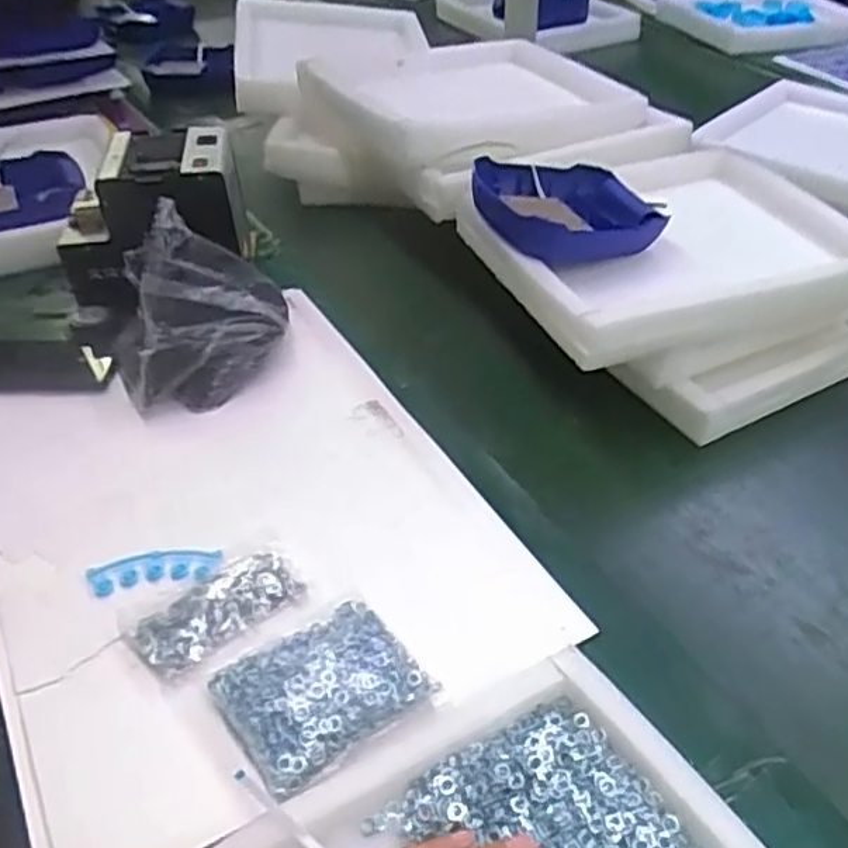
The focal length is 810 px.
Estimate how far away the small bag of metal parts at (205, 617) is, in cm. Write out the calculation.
Opposite edges: (140, 660), (290, 563)
True span ≈ 13.0 cm
Apparent span = √((290 - 140)² + (660 - 563)²) = 179 px
Distance = focal length · true span / apparent span = 810 · 13.0 / 179 = 58.8 cm
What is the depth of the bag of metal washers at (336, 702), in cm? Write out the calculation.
Opposite edges: (239, 748), (400, 642)
True span ≈ 12.7 cm
Apparent span = √((400 - 239)² + (748 - 642)²) = 193 px
Distance = focal length · true span / apparent span = 810 · 12.7 / 193 = 53.3 cm
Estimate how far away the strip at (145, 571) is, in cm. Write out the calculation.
Opposite edges: (85, 583), (223, 557)
True span ≈ 10.7 cm
Apparent span = √((223 - 85)² + (583 - 557)²) = 140 px
Distance = focal length · true span / apparent span = 810 · 10.7 / 140 = 61.9 cm
